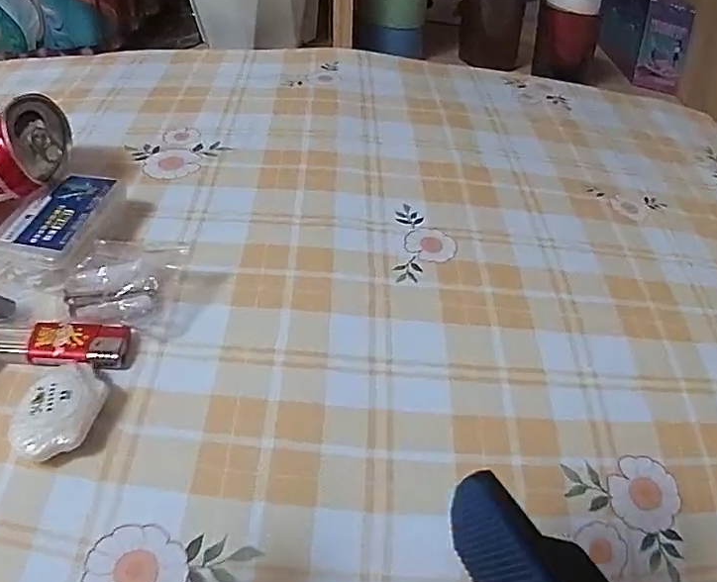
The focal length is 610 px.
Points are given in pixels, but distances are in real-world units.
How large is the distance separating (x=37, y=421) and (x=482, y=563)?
0.19 m

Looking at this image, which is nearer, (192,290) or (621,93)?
(192,290)

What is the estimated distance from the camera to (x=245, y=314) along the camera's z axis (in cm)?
29.3

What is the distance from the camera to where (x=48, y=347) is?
0.25 metres

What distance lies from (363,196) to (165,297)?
142 mm

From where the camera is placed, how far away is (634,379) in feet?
0.95

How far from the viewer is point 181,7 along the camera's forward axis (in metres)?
0.71

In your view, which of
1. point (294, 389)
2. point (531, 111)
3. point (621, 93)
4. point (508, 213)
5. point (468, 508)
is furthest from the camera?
point (621, 93)

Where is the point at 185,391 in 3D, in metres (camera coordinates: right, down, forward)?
(-0.074, 0.044, 0.256)

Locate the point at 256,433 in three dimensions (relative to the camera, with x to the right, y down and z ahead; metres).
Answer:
(-0.041, 0.058, 0.244)

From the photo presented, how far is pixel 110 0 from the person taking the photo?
549 mm

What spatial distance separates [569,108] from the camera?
51.5cm

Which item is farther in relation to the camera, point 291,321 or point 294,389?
point 291,321

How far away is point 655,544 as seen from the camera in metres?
0.22

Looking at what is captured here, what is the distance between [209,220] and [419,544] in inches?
8.59

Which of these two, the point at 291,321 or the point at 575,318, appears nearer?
the point at 291,321

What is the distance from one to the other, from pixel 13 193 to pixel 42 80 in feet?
0.87

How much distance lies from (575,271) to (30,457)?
0.30m

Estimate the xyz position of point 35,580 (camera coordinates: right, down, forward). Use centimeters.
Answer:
(-11.3, 10.8, 18.2)

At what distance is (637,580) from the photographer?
210mm

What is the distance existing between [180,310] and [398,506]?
143 millimetres

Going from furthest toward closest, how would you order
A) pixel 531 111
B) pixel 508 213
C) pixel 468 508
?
1. pixel 531 111
2. pixel 508 213
3. pixel 468 508

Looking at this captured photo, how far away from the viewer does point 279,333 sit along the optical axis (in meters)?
0.29
